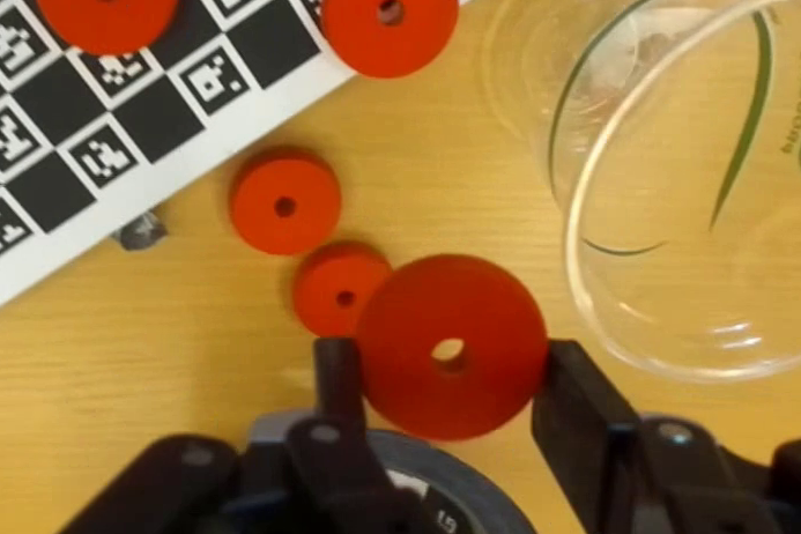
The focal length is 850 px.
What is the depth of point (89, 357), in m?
0.310
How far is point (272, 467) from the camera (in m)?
0.125
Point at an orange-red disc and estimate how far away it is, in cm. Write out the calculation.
Pixel: (449, 299)
Edge pixels: (438, 255), (468, 437)
Span in the image = sqrt((468 - 438)^2 + (437 - 255)^2) = 184 px
True span ≈ 3.6 cm
Distance from the camera = focal length * true span / span in the image = 850 * 3.6 / 184 = 16.6 cm
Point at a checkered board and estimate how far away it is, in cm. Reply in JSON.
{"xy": [7, 141], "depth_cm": 24.6}
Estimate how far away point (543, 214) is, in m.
0.300
